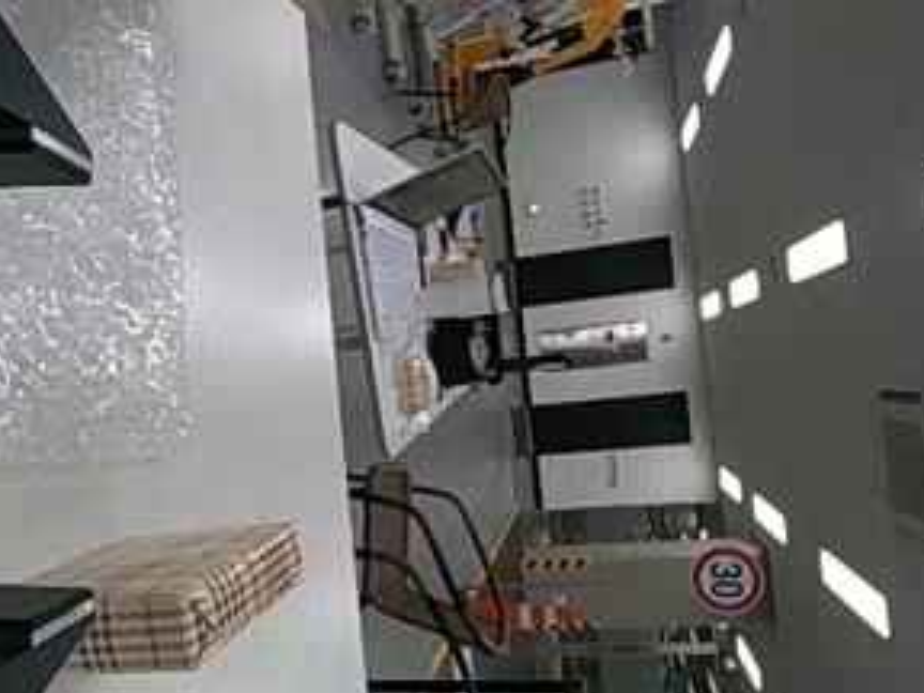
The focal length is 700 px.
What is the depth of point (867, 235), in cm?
412.8
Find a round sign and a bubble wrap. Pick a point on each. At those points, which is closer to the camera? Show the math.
Round sign: pixel (726, 569), depth ≈ 458.4 cm
Bubble wrap: pixel (17, 393), depth ≈ 31.8 cm
Depths: 31.8 < 458.4
Closer: bubble wrap
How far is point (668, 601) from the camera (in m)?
7.732
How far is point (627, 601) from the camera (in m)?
7.849
